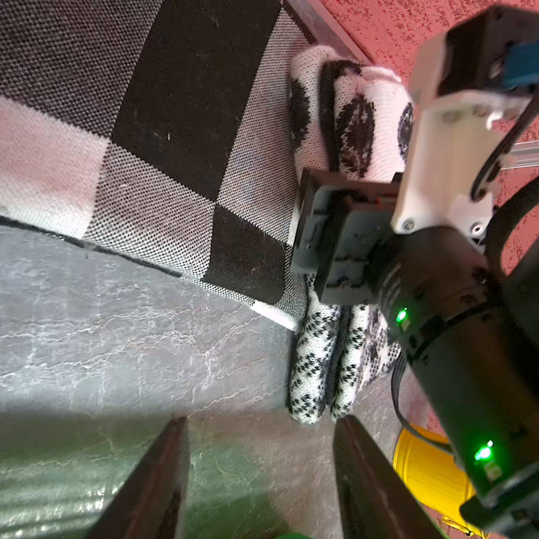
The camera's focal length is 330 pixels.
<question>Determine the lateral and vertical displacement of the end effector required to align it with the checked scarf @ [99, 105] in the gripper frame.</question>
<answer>left 9 centimetres, up 7 centimetres</answer>
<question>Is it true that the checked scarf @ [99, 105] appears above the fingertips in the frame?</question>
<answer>yes</answer>
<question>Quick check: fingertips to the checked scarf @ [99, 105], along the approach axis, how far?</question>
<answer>approx. 13 centimetres</answer>
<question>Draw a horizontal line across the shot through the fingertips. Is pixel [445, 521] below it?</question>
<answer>yes</answer>
